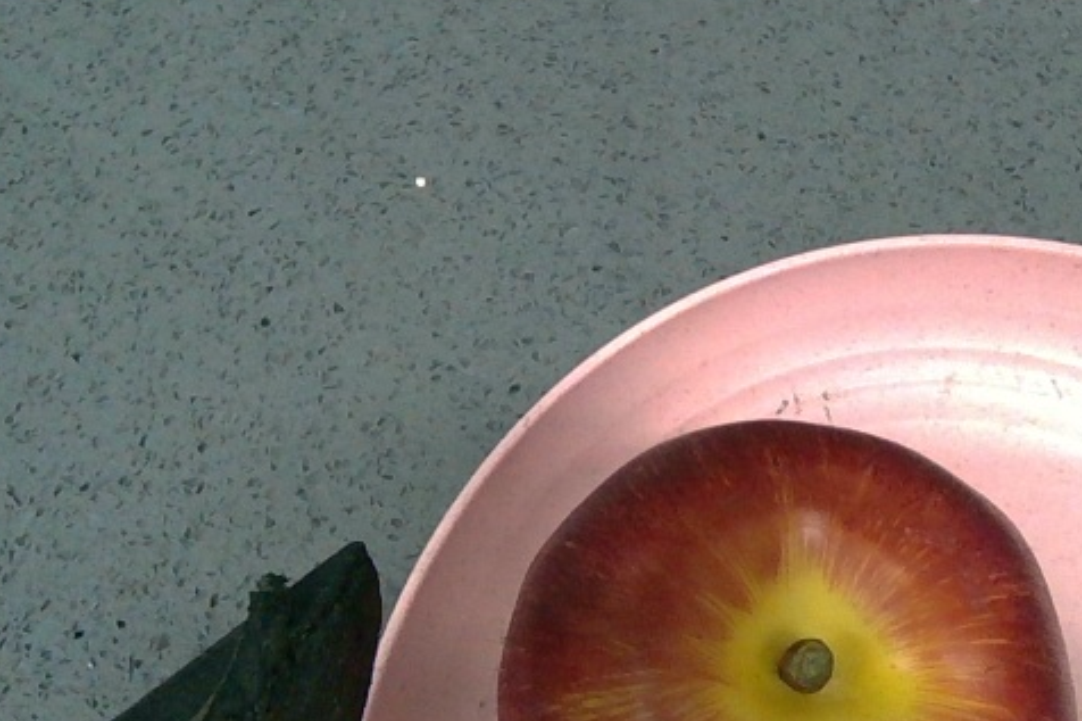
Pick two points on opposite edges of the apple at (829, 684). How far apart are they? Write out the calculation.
Real span ≈ 6.9 cm
Edge pixels: (498, 684), (1069, 684)
Span in the image = 1069 − 498 = 571 px
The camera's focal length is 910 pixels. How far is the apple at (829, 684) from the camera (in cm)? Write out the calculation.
Depth = focal length × real span / span in the image = 910 × 6.9 / 571 = 11.0 cm
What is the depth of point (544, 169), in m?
0.236
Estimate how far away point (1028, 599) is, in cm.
10.8
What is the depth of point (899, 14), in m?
0.259
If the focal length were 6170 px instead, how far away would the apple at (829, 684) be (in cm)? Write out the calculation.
Depth = focal length × real span / span in the image = 6170 × 6.9 / 571 = 74.6 cm
